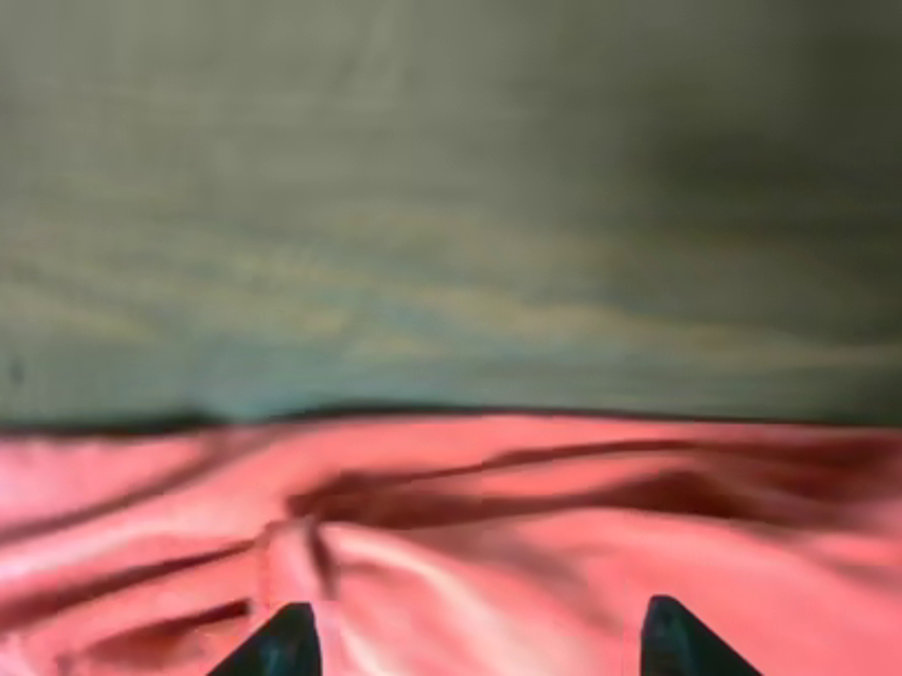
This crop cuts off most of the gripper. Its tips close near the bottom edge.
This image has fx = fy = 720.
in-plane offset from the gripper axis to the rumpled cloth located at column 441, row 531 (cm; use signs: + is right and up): [-1.2, -7.0]
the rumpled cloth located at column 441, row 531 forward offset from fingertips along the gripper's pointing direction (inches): 5.0
